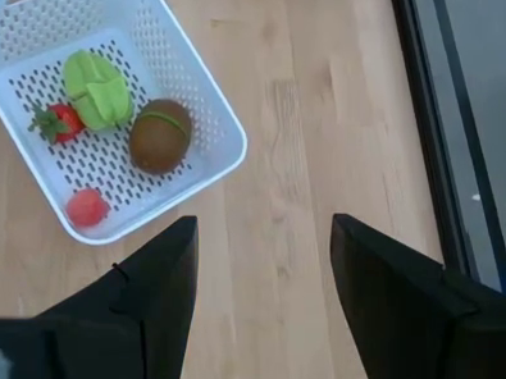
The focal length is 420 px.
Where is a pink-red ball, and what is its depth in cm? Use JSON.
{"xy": [87, 206], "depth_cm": 32.7}
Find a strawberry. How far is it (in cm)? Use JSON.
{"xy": [58, 120], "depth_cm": 33.2}
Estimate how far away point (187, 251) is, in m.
0.09
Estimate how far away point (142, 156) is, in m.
0.34
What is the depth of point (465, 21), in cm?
194.4
